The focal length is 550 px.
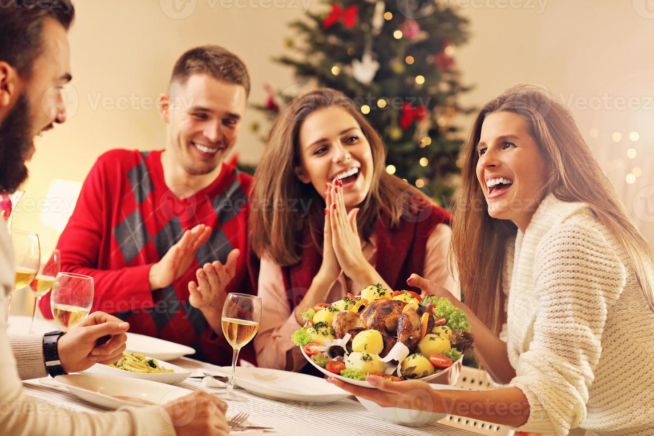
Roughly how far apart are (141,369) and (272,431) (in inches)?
15.7

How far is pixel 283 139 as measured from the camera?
2.12 meters

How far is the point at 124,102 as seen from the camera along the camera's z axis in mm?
3850

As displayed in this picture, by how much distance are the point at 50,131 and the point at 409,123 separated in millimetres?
2294

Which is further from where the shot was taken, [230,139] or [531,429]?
[230,139]

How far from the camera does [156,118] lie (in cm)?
402

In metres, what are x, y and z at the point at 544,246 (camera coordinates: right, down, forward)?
(0.50, 0.07, 1.26)

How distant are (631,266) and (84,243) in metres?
1.85

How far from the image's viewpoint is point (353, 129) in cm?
205

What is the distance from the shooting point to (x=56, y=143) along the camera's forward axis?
11.8ft

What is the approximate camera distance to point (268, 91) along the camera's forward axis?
410 cm

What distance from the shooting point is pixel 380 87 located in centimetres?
324

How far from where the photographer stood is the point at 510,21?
4.35 meters

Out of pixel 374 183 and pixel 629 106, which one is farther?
pixel 629 106

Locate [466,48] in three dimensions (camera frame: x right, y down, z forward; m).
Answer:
(1.11, -1.35, 4.41)

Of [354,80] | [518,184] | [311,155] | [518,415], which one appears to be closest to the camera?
[518,415]

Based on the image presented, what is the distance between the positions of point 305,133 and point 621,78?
3.00 meters

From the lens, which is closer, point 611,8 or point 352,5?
point 352,5

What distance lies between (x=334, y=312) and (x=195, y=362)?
1.71 ft

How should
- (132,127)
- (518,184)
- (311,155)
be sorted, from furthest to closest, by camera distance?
(132,127) > (311,155) > (518,184)

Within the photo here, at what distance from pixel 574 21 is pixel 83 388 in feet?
14.0

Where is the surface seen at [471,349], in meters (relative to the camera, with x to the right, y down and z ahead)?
(0.34, 0.31, 1.31)

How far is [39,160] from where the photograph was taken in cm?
354
